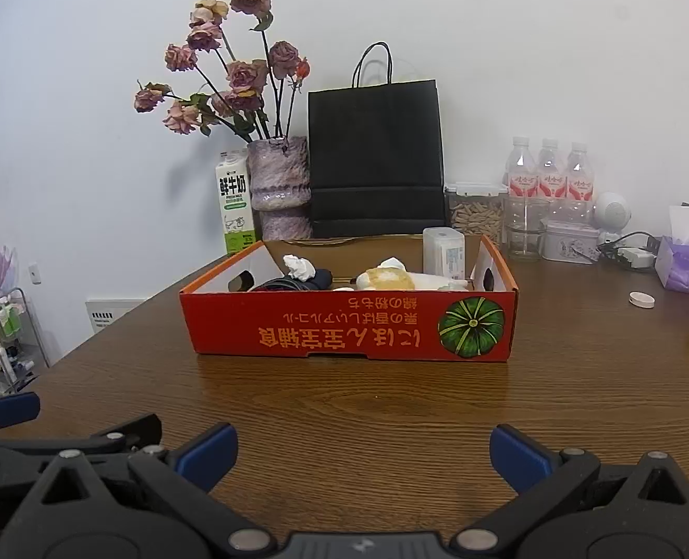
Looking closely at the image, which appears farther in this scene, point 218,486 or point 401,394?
point 401,394

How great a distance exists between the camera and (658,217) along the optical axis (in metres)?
0.658

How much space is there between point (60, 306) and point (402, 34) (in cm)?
158.5

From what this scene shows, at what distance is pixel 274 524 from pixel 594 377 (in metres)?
0.300

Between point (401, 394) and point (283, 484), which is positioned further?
point (401, 394)

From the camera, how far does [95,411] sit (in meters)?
0.315

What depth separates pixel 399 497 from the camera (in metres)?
0.207

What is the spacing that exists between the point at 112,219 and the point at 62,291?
51.1 centimetres

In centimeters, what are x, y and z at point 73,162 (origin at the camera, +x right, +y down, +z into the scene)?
(-94.3, -44.5, 107.4)

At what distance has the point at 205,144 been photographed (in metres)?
0.927

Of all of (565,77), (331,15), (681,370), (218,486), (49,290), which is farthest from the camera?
(49,290)

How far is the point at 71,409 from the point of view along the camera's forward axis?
0.319m

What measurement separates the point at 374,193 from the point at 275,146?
22.3 centimetres

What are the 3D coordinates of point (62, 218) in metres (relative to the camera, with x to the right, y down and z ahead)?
(-1.059, -0.272, 1.168)

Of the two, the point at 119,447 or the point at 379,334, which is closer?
the point at 119,447

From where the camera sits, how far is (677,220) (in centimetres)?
48.3

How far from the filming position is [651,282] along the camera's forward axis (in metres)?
0.514

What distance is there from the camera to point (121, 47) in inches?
35.01

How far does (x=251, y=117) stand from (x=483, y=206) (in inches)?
19.20

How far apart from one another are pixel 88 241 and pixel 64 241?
17.2 cm

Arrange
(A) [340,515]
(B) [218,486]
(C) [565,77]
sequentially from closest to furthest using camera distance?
1. (A) [340,515]
2. (B) [218,486]
3. (C) [565,77]

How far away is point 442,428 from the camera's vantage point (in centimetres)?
26.4

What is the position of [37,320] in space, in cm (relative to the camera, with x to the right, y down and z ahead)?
(-148.8, 13.2, 143.6)
